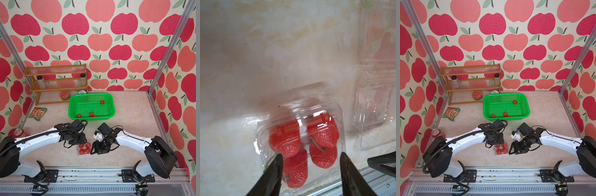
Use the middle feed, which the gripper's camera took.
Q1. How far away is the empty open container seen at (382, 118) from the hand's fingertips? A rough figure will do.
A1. Around 0.18m.

